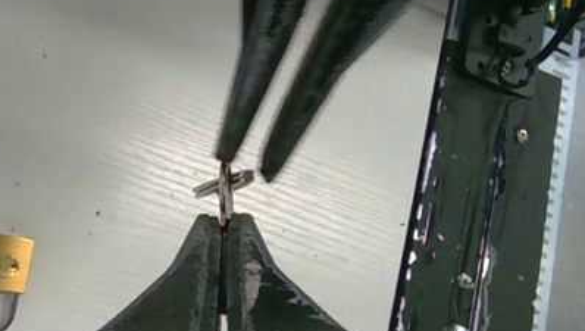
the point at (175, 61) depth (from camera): 41 cm
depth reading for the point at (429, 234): 47 cm
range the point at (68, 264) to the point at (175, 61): 15 cm
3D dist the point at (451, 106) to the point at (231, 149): 39 cm
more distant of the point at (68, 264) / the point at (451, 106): the point at (451, 106)
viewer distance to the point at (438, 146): 49 cm
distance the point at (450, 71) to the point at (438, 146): 6 cm
